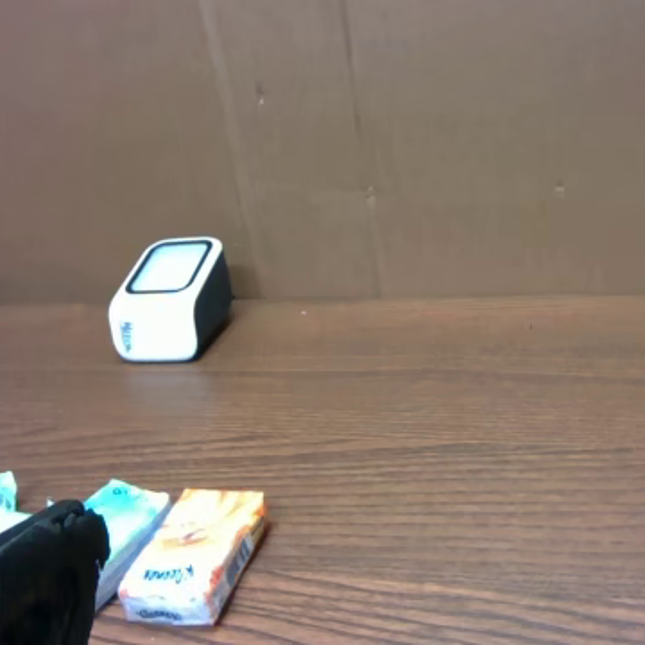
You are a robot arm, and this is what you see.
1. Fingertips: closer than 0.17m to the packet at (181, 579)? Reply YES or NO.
NO.
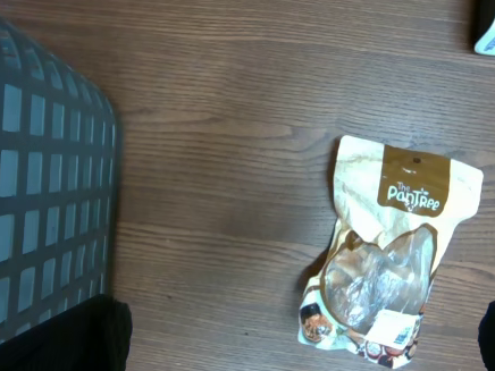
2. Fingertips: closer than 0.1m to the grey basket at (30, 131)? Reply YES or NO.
NO.
